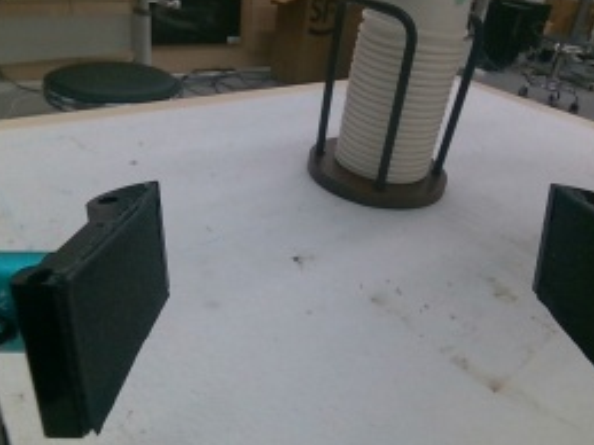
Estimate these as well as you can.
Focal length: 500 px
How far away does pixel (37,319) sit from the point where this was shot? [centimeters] 6.6 cm.
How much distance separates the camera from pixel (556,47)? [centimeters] 356.1 cm.
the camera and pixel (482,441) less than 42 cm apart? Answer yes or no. Yes.
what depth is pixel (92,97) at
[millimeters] 1088 mm.
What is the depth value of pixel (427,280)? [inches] 11.0 in.
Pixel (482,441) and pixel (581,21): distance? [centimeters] 485.2 cm.
